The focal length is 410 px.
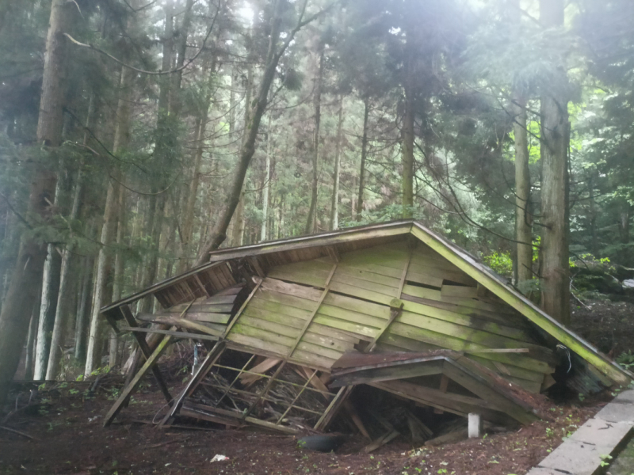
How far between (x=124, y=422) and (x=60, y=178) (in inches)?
255

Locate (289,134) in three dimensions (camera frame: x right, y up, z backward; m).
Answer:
(-1.68, 6.35, -25.19)

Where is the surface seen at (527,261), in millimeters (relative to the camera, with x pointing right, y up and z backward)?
(5688, -653, -11086)

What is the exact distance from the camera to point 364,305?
7.38 meters

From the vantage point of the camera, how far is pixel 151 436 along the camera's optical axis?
25.0ft

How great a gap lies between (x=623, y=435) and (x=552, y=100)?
19.6ft

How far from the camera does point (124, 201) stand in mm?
14312

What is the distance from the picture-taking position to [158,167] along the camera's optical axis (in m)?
9.95

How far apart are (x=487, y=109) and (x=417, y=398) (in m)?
9.34

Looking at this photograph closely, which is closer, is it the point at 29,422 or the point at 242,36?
the point at 29,422

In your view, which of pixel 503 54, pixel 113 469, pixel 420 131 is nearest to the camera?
pixel 113 469

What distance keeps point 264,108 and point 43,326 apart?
31.1 ft

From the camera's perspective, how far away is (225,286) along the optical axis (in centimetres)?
868

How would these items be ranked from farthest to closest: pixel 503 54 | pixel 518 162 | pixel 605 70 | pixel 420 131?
1. pixel 420 131
2. pixel 518 162
3. pixel 605 70
4. pixel 503 54

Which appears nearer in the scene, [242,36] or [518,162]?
[518,162]

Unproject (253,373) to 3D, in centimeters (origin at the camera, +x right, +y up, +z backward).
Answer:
(-122, -260, -786)

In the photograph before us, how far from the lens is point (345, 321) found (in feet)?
24.3

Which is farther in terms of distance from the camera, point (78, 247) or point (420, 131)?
point (420, 131)

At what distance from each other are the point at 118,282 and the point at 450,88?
1205 cm

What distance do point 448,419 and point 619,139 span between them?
10079 millimetres

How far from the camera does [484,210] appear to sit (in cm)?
1817

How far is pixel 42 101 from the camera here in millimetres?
7562

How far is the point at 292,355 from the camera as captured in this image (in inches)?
291
